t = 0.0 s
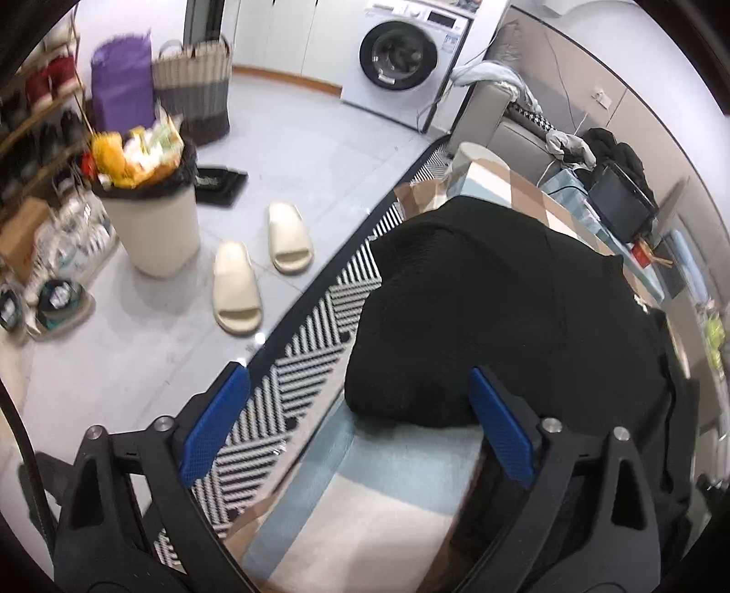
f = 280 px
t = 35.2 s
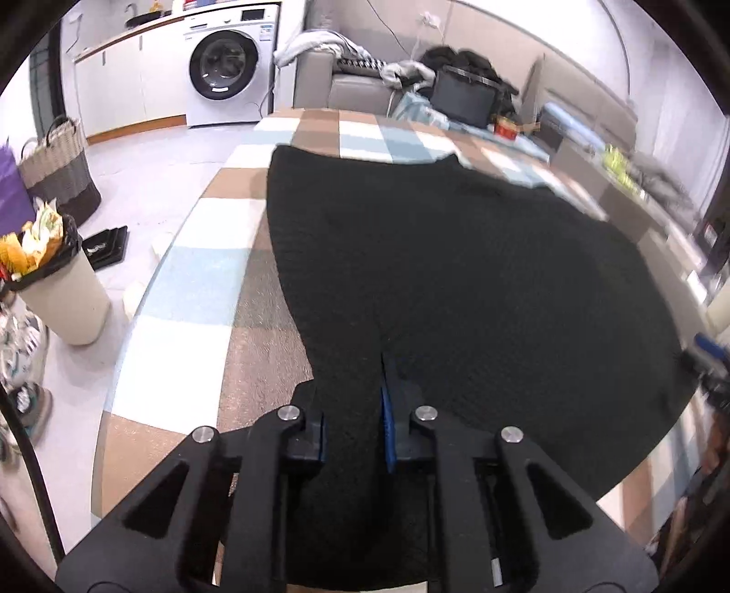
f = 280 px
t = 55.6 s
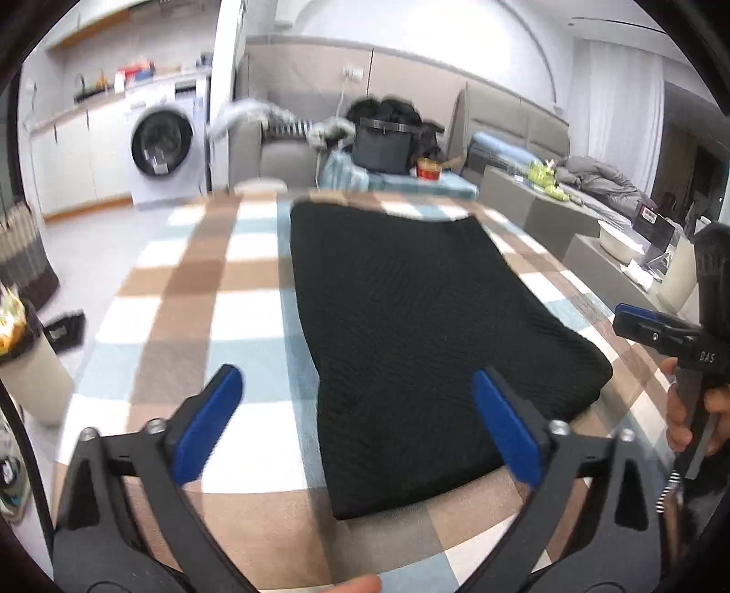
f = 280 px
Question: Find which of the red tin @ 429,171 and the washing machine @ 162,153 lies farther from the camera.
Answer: washing machine

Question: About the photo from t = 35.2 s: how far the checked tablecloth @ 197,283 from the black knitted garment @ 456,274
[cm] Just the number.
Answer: 19.3

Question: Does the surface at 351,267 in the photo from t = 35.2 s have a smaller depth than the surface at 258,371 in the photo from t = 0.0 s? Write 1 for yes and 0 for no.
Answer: 1

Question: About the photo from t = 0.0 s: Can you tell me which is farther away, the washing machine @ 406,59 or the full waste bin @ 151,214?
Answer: washing machine

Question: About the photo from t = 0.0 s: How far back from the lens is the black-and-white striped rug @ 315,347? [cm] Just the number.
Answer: 71.7

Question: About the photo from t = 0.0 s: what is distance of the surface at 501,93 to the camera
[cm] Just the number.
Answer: 113.7

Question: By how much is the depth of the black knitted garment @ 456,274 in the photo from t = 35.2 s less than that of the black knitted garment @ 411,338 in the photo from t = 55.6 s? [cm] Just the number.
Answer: 6.6

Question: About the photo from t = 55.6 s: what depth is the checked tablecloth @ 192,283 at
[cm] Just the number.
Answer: 30.6

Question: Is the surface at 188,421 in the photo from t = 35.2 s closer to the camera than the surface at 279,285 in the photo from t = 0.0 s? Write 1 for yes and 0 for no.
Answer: 1

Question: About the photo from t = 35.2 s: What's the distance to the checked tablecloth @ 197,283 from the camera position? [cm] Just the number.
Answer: 18.3

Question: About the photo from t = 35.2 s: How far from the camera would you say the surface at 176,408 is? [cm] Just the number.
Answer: 12.4

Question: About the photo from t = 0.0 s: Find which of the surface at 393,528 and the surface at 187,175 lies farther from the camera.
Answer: surface at 187,175

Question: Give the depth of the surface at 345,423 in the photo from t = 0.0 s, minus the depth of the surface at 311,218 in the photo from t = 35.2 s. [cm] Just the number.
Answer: -5.8

